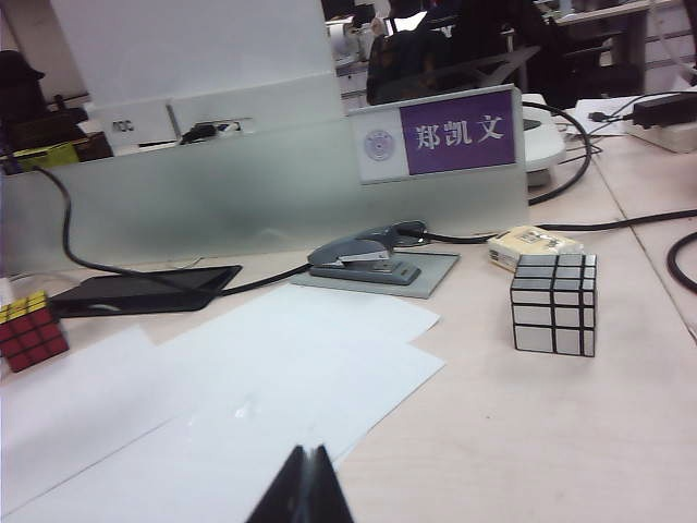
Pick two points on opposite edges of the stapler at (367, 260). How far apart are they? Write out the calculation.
True size ≈ 5.8 cm
Edge pixels: (367, 230), (367, 281)
Size in the image = 281 - 230 = 51 px
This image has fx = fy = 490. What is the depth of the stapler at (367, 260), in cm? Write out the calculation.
Depth = focal length × true size / size in the image = 490 × 5.8 / 51 = 55.7 cm
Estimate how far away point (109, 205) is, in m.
0.73
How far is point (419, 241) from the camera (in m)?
0.61
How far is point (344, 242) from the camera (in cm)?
55.2
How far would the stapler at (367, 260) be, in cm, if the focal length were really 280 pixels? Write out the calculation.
Depth = focal length × true size / size in the image = 280 × 5.8 / 51 = 31.8 cm
